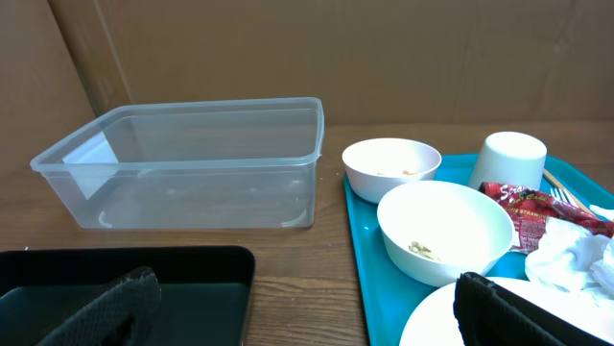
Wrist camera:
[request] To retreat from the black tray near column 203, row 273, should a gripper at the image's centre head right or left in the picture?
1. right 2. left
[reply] 1. right
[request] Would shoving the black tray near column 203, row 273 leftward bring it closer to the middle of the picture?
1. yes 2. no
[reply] 2. no
